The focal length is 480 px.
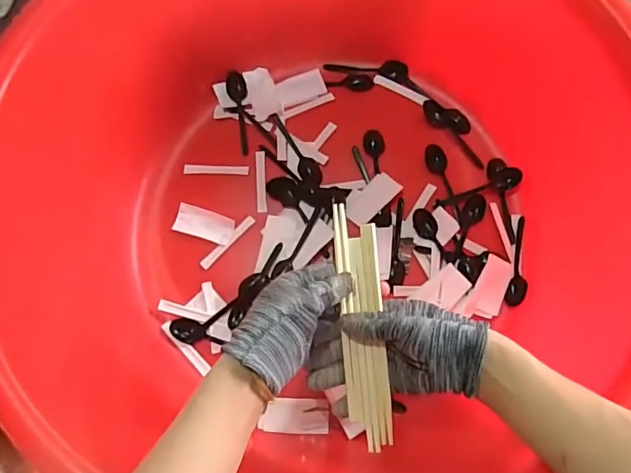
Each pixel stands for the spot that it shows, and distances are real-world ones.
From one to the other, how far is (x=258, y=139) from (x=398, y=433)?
42.8 centimetres

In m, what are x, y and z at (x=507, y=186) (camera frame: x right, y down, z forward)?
(0.260, -0.068, 0.628)

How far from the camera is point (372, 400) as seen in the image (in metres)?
0.414

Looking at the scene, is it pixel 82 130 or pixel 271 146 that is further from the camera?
pixel 271 146

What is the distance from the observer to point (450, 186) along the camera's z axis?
25.13 inches

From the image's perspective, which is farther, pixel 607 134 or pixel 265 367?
pixel 607 134

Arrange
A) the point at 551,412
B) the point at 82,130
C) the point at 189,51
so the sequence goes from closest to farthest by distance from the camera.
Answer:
1. the point at 551,412
2. the point at 82,130
3. the point at 189,51

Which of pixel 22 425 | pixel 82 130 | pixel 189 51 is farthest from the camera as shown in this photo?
pixel 189 51

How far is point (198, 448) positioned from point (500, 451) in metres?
0.331

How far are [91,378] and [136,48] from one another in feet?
1.341

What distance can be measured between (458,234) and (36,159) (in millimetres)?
506

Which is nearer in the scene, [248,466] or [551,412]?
[551,412]

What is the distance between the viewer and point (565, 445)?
0.318 m

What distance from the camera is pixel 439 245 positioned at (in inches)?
24.15

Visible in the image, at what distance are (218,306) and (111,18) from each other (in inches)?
14.28

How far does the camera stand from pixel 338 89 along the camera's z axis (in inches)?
27.73

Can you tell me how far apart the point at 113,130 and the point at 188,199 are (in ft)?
0.409

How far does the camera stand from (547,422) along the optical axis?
1.080 ft

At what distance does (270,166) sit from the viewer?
66.7cm

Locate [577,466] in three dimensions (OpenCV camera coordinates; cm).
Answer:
(17.7, 15.5, 31.0)

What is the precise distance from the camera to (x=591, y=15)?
1.565 ft

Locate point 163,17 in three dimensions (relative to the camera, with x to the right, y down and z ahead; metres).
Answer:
(-0.189, -0.274, 0.608)

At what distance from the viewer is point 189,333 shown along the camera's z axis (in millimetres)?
603
